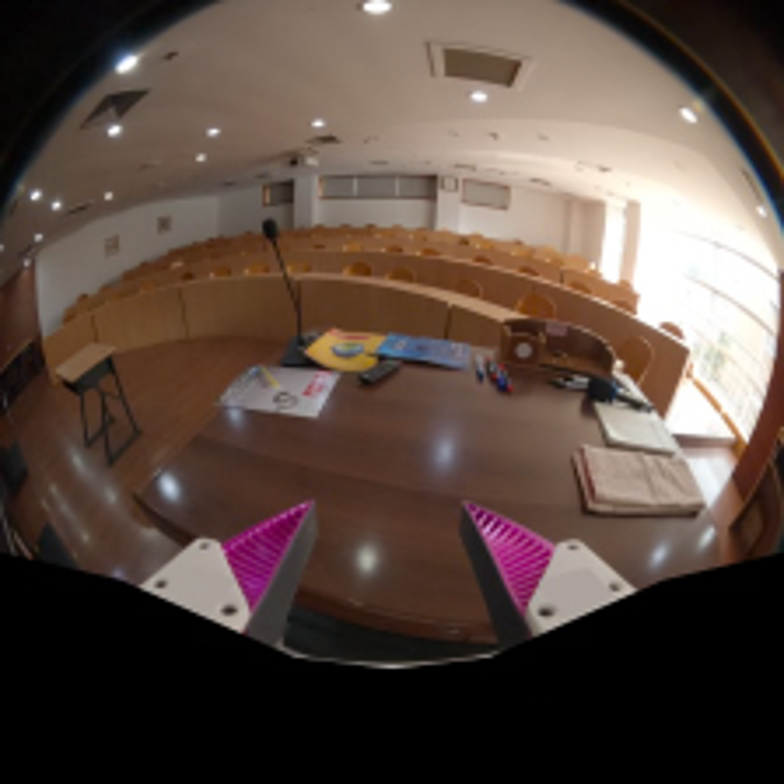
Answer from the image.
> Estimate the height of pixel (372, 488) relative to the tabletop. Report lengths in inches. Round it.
Relative to the tabletop, the height of pixel (372, 488) is 0 inches.
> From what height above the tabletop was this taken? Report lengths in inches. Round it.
The lens's height over the tabletop is 15 inches.
